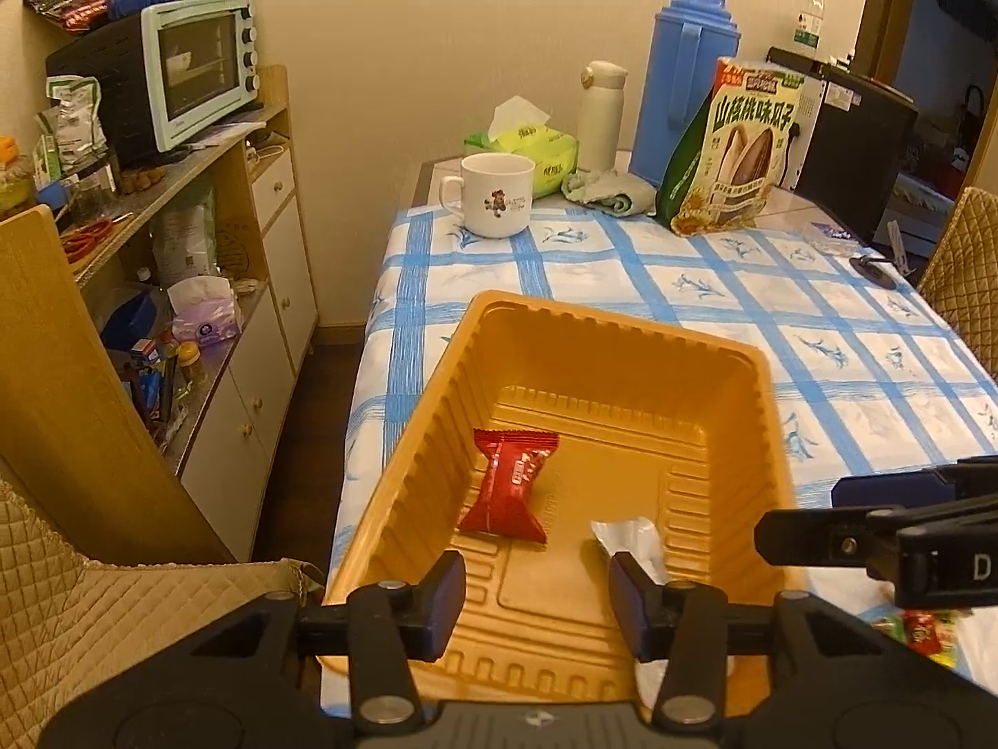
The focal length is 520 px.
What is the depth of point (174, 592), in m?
0.542
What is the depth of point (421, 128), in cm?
109.1
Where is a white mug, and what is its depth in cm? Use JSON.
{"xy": [494, 194], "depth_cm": 50.3}
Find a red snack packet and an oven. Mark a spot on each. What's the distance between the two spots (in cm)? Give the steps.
Red snack packet: pixel (509, 492), depth ≈ 28.4 cm
Oven: pixel (187, 70), depth ≈ 60.1 cm
Difference in the image plane ≈ 95.9 cm
Depth difference = 60.1 - 28.4 = 31.7 cm
Distance = √(difference in the image plane² + depth difference²) = √(95.9² + 31.7²) = 101.0 cm
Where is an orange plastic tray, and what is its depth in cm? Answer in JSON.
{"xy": [752, 373], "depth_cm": 33.6}
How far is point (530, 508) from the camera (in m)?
0.313
